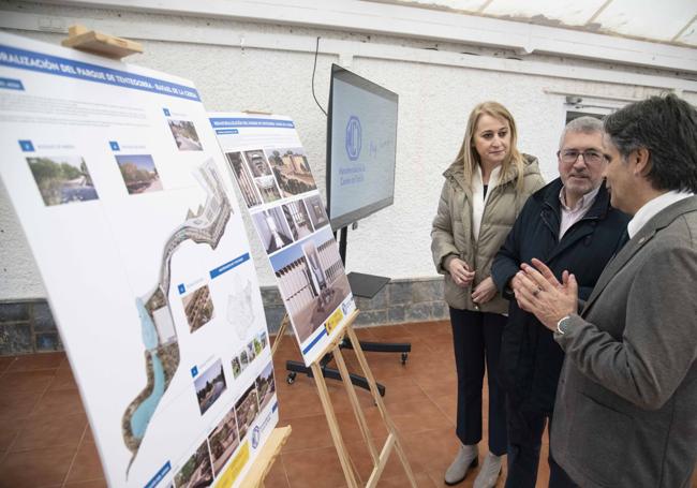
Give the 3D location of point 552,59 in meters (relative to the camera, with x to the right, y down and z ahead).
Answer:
(1.81, -1.63, 3.80)

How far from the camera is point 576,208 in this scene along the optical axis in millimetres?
1428

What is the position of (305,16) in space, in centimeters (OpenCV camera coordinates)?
(-30, -155, 293)

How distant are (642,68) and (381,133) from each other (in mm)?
3067

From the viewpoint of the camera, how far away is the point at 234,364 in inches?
41.5

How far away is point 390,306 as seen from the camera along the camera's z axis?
3713 mm

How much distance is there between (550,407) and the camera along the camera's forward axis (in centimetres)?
146

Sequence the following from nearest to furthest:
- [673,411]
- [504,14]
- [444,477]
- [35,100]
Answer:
[35,100]
[673,411]
[444,477]
[504,14]

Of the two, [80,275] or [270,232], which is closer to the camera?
[80,275]

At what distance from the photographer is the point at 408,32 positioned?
10.5ft

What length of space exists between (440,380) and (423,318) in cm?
99

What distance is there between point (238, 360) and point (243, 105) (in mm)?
2406

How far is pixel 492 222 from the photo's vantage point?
5.77 feet

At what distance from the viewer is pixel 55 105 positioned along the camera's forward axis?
694mm

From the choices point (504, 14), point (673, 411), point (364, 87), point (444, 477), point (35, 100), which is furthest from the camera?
point (504, 14)

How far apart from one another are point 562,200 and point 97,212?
1.39 metres

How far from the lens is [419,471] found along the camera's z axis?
2023 mm

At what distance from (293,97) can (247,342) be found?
7.96 ft

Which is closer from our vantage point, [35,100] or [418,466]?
[35,100]

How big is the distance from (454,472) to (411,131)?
2.52 metres

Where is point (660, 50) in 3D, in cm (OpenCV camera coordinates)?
(294, -182, 405)

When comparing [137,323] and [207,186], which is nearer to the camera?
[137,323]

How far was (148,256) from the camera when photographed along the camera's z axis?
2.66 ft
